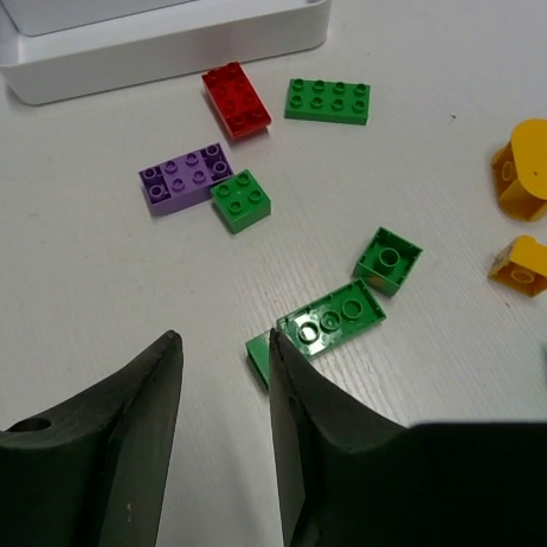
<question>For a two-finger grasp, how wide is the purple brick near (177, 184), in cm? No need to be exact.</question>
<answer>4 centimeters</answer>
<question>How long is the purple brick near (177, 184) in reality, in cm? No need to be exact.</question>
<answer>6 centimeters</answer>
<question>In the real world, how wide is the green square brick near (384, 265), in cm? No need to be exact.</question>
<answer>3 centimeters</answer>
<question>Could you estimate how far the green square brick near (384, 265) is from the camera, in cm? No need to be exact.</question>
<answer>30 centimeters</answer>
